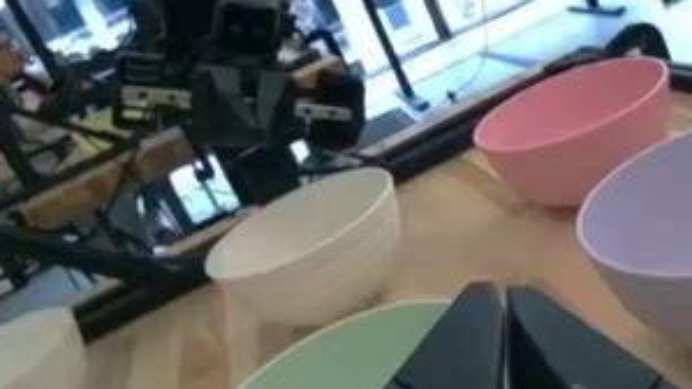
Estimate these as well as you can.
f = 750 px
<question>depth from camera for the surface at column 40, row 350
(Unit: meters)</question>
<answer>0.634 m</answer>
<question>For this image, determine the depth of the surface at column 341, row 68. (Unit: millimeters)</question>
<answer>655 mm</answer>
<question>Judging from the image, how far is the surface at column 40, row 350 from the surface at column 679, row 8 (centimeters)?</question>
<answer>404.2 cm</answer>
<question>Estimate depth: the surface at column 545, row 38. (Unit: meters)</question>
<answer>3.800 m</answer>
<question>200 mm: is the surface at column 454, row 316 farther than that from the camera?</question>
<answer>no</answer>
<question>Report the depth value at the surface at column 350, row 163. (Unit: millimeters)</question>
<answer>660 mm</answer>
